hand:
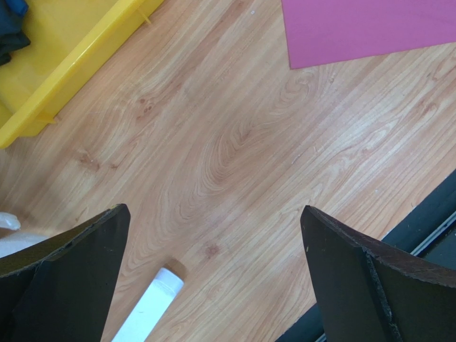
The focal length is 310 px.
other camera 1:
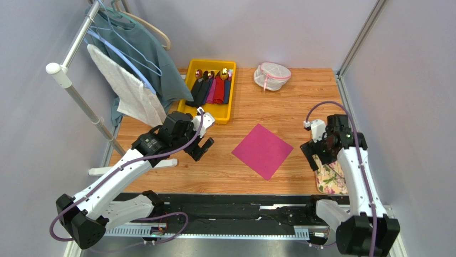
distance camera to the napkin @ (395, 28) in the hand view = 300 mm
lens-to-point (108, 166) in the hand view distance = 337 mm
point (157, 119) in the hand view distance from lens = 329 mm
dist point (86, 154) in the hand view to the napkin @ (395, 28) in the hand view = 342 mm
